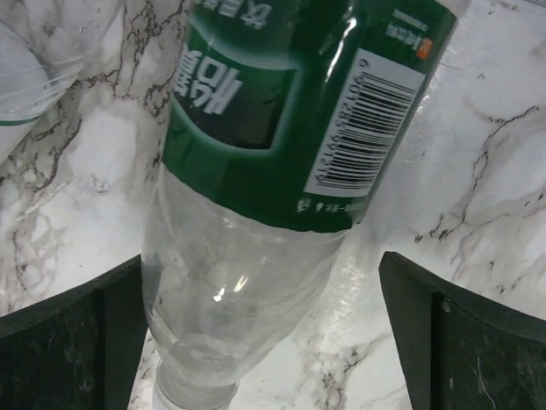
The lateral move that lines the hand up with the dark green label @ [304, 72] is 0.4 inches right.
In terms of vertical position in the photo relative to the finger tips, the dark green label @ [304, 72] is further up.
